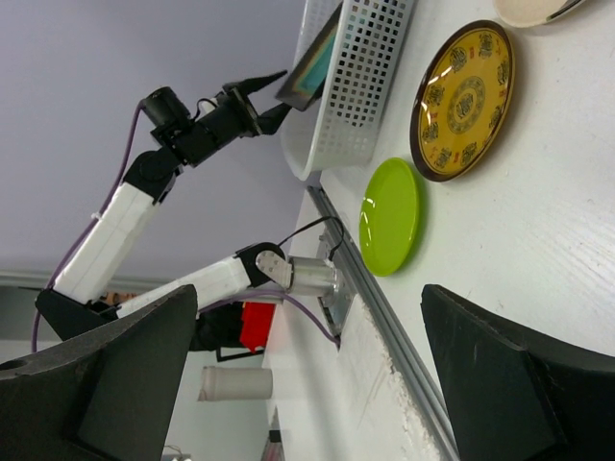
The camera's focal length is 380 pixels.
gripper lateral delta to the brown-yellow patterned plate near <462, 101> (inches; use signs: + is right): +6
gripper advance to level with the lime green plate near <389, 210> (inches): 10
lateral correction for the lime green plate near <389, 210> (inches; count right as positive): +4
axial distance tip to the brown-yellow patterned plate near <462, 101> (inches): 10
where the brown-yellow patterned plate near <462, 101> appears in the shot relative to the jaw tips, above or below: above
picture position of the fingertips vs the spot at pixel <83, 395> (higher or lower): higher
